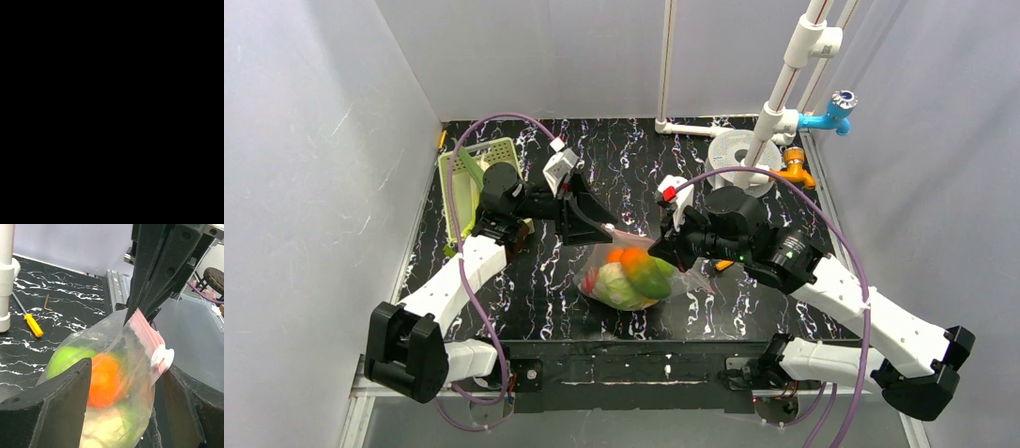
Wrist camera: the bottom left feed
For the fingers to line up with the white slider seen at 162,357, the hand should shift 2.4cm right.
